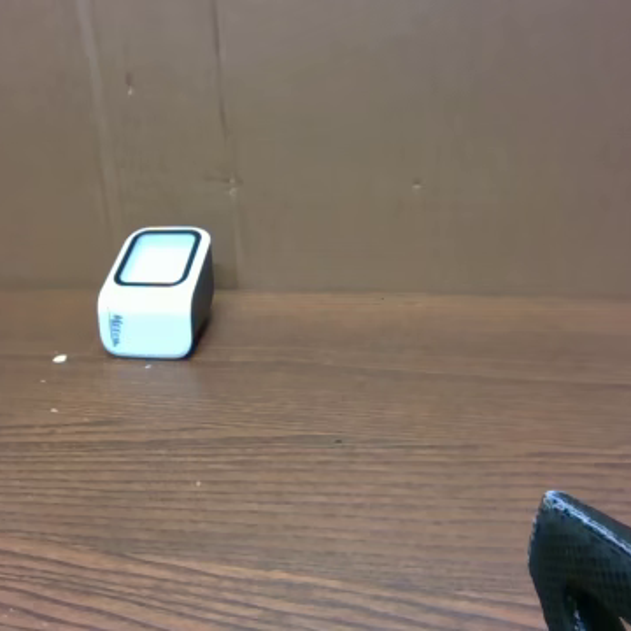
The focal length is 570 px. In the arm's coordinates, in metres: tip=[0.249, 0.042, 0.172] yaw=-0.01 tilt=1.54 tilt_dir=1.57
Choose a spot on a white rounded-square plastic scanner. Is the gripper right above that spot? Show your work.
White rounded-square plastic scanner: pixel (158, 290)
Where the gripper would land: below the image
Offset right in the image ≈ -0.098 m
Offset up in the image ≈ 0.404 m
Image right, in the arm's axes = (cos(yaw), sin(yaw)) = (cos(-0.01), sin(-0.01)) = (1.000, -0.010)
Image up, in the arm's axes = (-sin(yaw), cos(yaw)) = (0.010, 1.000)
Move = offset right × image right + offset up × image up = -0.098 × (1.000, -0.010) + 0.404 × (0.010, 1.000) = (-0.094, 0.405) m
Goal = tip + move = (0.249, 0.042) + (-0.094, 0.405) = (0.155, 0.447) m
Distance to move = √((-0.094)² + 0.405²) = 0.416 m
Lined up (within 0.02 m)? 0.416 ≥ 0.02, so no
